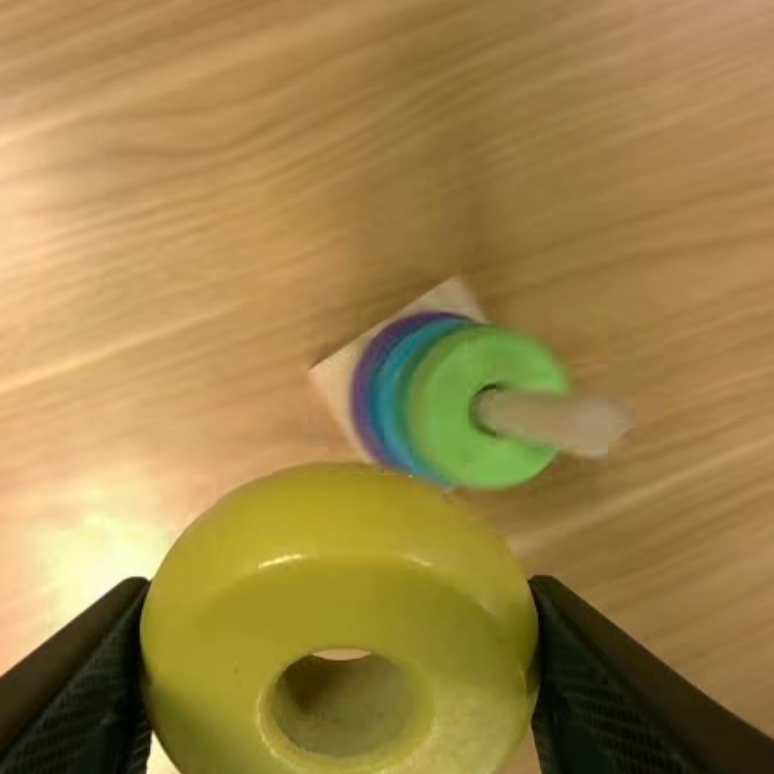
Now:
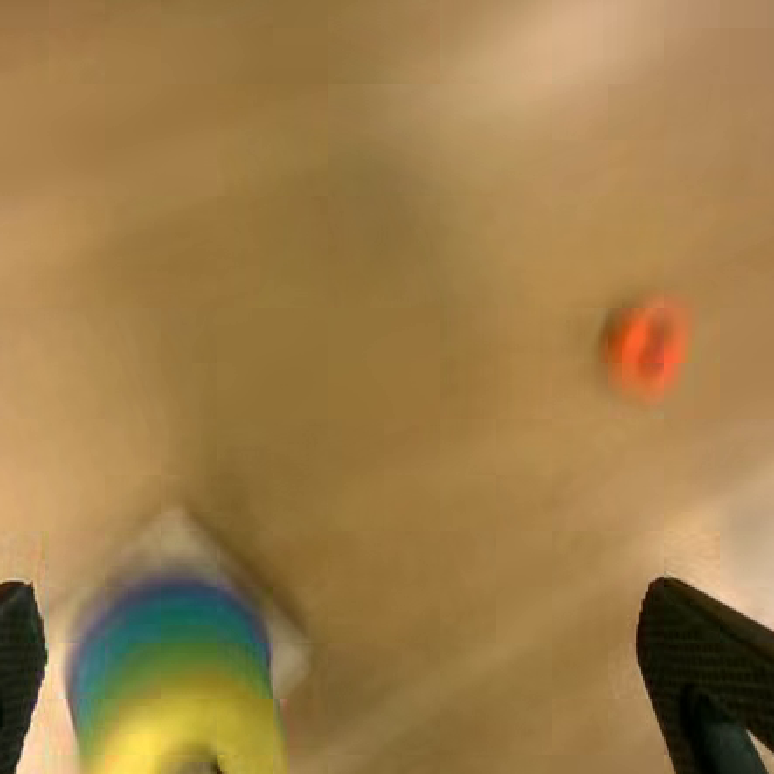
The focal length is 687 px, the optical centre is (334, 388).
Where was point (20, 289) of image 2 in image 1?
[304, 60]
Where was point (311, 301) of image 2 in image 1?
[573, 90]
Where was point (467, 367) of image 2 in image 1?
[725, 172]
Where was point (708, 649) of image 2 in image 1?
on the gripper
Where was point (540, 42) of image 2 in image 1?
out of view
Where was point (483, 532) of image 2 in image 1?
[718, 339]
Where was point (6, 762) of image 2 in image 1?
on the gripper
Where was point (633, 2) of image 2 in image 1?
out of view
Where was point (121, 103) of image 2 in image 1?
out of view
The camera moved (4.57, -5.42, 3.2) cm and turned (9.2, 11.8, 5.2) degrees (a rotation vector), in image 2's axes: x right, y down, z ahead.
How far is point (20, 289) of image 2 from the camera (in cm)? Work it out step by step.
Same point in image 1: (304, 60)
Lens distortion: small
Corrected for the turn = (304, 60) rotated by (-9.2, -11.8, -5.2) degrees = (141, 189)
Shift in x = 141 − 20 = 121 px
Pixels from centre = 141 − 334 = -193 px
Depth = (focal length × move right − pixels from centre × move ahead) ÷ shift = (687 × 4.57 − (-193) × 3.2) ÷ 121 = (3139.59 − (-617.6)) ÷ 121 = 3757.19 ÷ 121 = 31.1 cm
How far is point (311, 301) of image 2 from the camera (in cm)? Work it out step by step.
Same point in image 1: (573, 90)
Lens distortion: small
Corrected for the turn = (573, 90) rotated by (-9.2, -11.8, -5.2) degrees = (394, 211)
Shift in y = 211 − 301 = -90 px
Pixels from centre = 211 − 388 = -177 px
Depth = (focal length × move down − pixels from centre × move ahead) ÷ shift = (687 × (-5.42) − (-177) × 3.2) ÷ (-90) = (-3723.54 − (-566.4)) ÷ (-90) = -3157.14 ÷ (-90) = 35.1 cm
